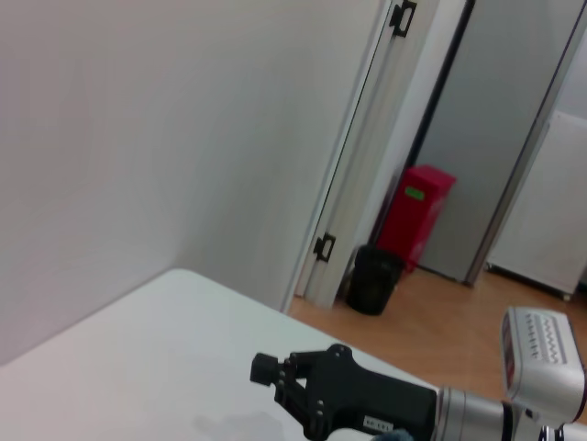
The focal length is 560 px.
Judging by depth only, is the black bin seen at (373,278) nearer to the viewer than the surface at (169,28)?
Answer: Nope.
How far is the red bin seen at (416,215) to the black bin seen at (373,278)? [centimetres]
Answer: I get 50.2cm.
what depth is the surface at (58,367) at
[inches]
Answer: I'd say 20.6in.
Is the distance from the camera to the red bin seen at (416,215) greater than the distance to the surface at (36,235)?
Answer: Yep.
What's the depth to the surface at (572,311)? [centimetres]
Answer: Looks like 309.3cm.
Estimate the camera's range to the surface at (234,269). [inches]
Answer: 39.7in from the camera.
